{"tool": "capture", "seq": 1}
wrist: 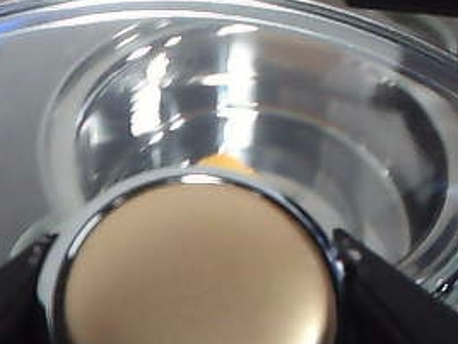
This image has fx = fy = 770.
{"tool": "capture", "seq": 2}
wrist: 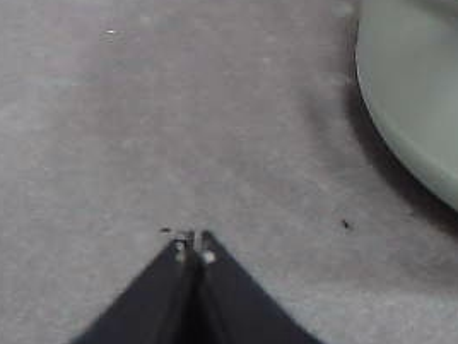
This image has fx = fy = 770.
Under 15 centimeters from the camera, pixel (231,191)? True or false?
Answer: False.
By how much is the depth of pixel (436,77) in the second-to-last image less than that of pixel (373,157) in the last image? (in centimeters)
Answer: 16.6 centimeters.
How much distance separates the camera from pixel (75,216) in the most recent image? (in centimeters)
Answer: Approximately 32.6 centimeters.
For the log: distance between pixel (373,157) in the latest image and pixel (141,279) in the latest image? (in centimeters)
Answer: Approximately 25.3 centimeters.
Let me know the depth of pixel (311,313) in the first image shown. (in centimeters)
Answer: Approximately 10.1 centimeters.
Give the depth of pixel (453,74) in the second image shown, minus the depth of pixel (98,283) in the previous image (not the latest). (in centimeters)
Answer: 16.7 centimeters.
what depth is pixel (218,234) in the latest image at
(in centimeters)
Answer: Approximately 31.5 centimeters.
